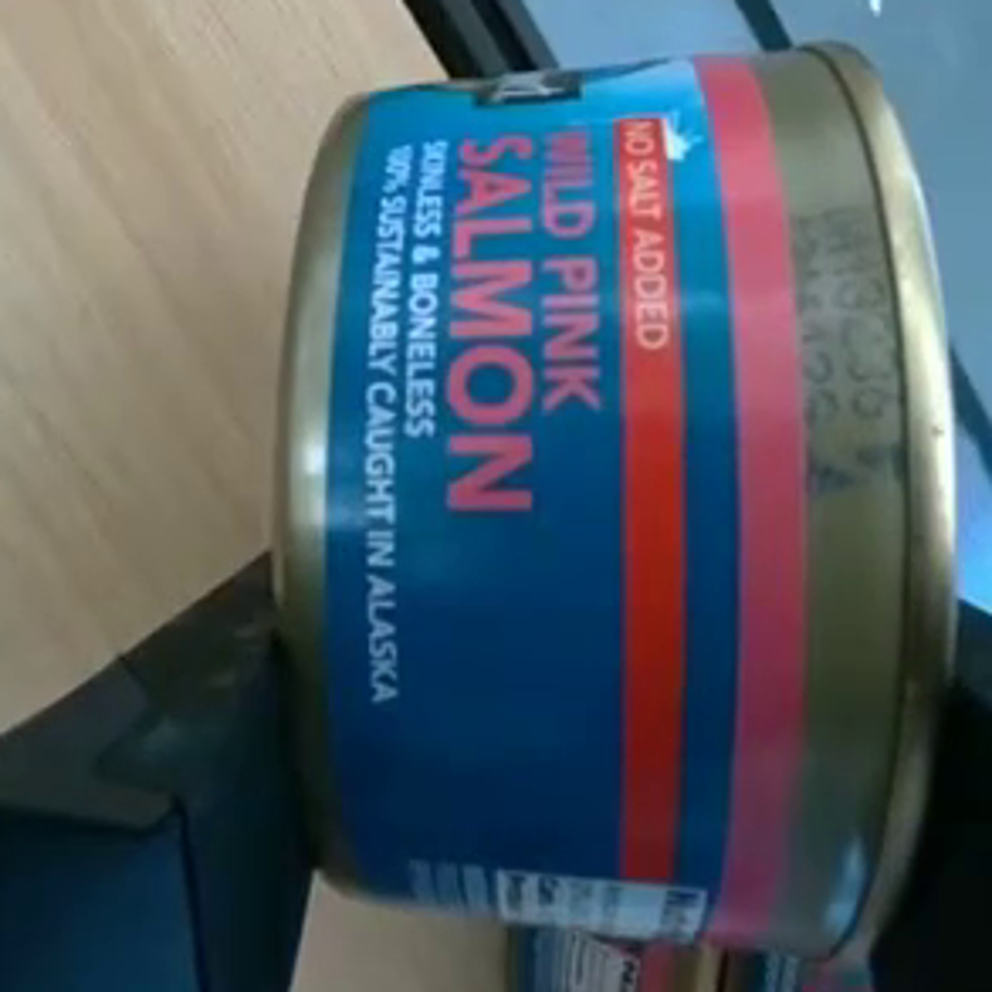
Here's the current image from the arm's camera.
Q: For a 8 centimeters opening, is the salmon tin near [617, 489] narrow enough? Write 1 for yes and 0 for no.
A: 1
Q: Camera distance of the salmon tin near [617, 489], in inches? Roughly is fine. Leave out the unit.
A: 3
